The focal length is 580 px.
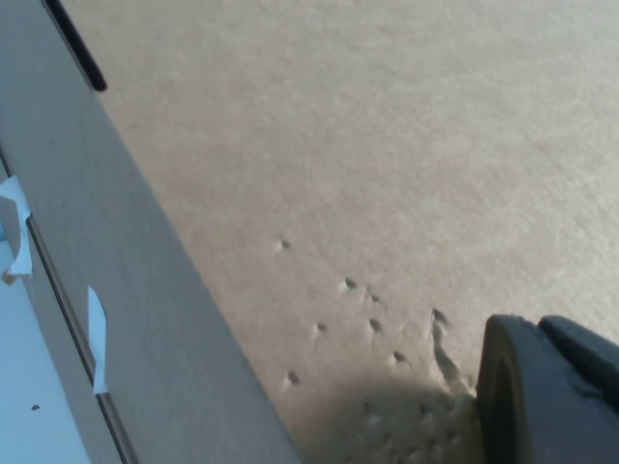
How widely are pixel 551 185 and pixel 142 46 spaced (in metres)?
0.123

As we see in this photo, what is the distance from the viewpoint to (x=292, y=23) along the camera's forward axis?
190 mm

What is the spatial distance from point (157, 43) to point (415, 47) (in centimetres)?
8.7

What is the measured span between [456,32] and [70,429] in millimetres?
310

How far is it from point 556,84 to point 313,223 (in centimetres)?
12.3

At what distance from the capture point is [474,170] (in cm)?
16.6

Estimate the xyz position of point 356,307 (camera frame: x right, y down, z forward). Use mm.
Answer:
(11, 15, 125)

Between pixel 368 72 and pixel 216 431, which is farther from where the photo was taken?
pixel 368 72

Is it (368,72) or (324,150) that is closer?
(324,150)

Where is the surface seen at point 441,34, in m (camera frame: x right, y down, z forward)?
(0.049, -0.073, 0.211)

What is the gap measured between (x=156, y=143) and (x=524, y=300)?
96 millimetres

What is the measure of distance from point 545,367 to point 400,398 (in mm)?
30

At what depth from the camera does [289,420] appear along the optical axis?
10.7cm

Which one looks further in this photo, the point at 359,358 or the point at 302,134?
the point at 302,134

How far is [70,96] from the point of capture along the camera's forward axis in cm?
17.0

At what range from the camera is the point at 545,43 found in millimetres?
226

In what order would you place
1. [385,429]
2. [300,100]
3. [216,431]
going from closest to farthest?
[385,429] < [216,431] < [300,100]

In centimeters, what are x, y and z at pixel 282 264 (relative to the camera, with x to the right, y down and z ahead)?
(-0.4, 0.5, 12.8)

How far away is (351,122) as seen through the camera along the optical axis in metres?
0.166

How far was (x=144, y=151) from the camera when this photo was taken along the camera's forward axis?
14.0 cm

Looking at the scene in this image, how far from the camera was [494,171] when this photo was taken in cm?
16.8

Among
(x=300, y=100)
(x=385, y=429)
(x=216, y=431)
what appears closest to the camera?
(x=385, y=429)

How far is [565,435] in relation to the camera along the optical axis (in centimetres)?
7.7
